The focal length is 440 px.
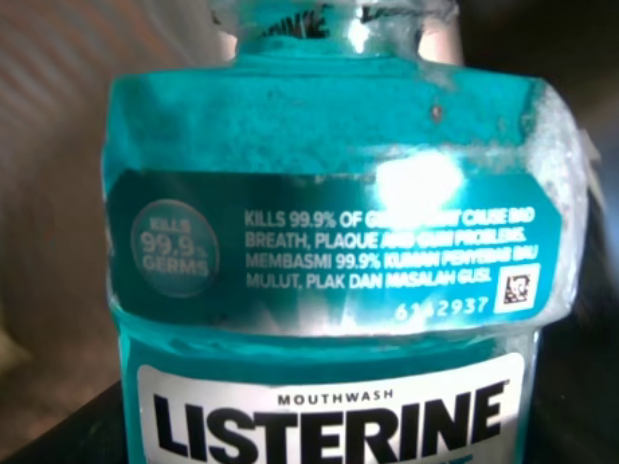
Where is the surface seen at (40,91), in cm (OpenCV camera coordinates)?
(-19.4, -10.1, 31.4)

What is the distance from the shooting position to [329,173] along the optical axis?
0.054m

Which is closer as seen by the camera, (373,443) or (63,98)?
(373,443)

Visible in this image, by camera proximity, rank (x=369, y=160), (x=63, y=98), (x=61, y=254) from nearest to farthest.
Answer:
(x=369, y=160), (x=63, y=98), (x=61, y=254)

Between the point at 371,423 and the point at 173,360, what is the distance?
2.8cm

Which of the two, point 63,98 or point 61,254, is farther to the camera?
point 61,254

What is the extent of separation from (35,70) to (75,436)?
314mm

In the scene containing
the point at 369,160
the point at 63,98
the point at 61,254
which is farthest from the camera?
the point at 61,254

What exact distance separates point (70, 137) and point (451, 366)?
1.188ft

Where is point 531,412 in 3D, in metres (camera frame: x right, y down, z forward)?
(0.035, 0.028, 0.067)

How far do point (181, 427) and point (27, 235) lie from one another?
14.30 inches

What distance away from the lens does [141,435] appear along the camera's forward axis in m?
0.063

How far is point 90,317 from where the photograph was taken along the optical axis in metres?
0.362

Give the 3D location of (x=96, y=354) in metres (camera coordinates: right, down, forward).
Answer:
(-0.177, 0.102, 0.363)

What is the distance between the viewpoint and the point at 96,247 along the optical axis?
35.2cm

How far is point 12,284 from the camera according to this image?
34.0 centimetres

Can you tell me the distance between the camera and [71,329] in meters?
0.363

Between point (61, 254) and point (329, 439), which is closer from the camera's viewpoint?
point (329, 439)

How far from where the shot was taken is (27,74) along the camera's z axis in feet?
0.982

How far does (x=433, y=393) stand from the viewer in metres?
0.060

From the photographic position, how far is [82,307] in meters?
0.361

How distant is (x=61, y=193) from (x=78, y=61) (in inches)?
4.32

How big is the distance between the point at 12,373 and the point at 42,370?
0.071 feet
